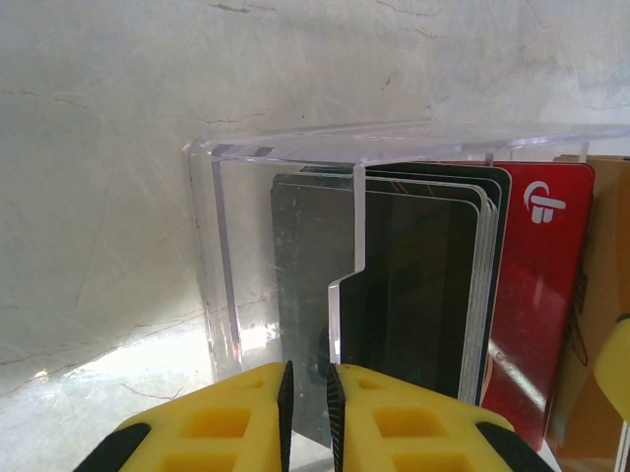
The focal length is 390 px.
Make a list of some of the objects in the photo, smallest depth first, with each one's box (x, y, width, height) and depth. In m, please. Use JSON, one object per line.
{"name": "red card", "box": [482, 162, 112, 288], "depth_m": 0.098}
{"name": "black card", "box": [272, 174, 211, 270], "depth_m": 0.098}
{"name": "clear plastic box", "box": [185, 122, 445, 258], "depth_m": 0.106}
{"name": "brown cardboard box", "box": [547, 156, 83, 315], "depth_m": 0.106}

